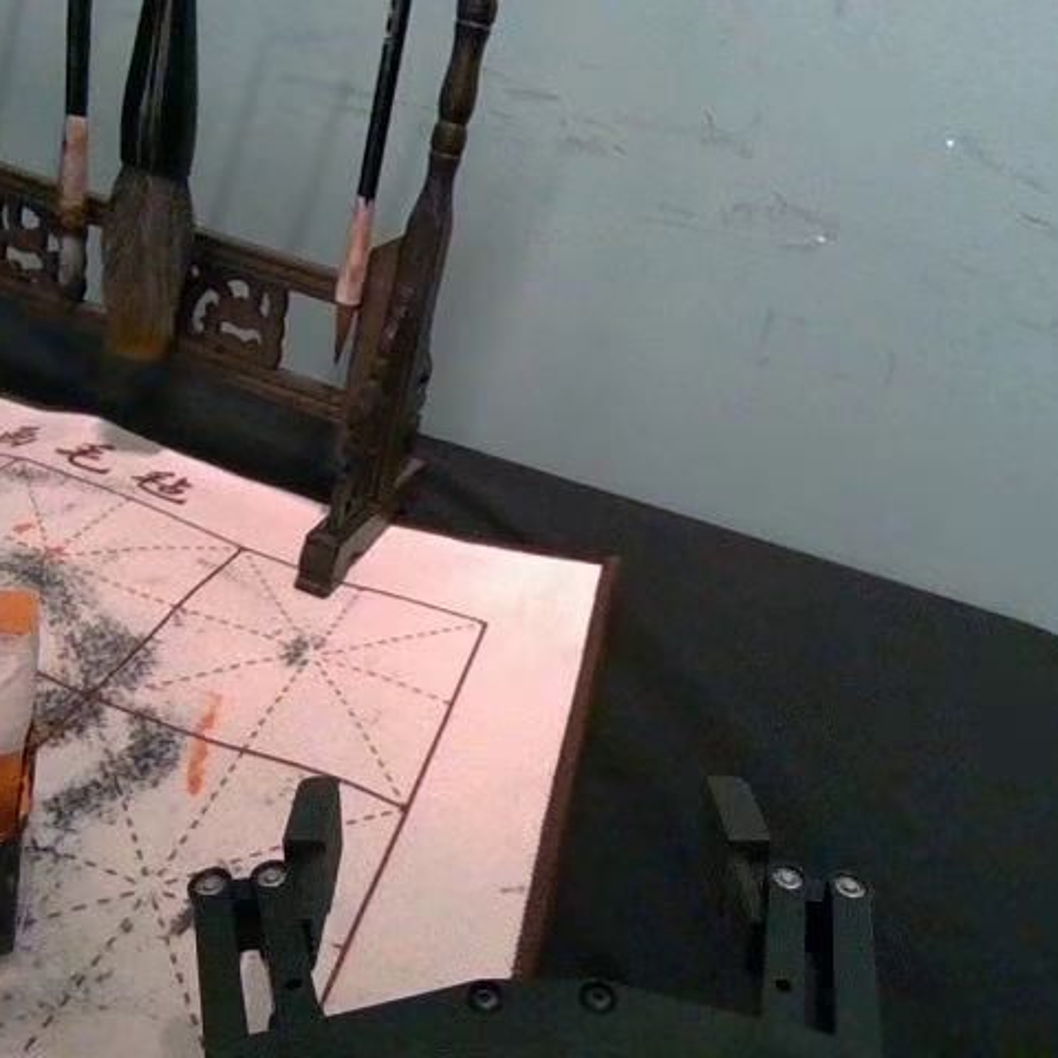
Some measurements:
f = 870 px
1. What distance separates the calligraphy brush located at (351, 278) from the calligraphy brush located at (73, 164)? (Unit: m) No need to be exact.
~0.12 metres
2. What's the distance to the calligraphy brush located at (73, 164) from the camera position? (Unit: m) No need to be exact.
~0.33 metres
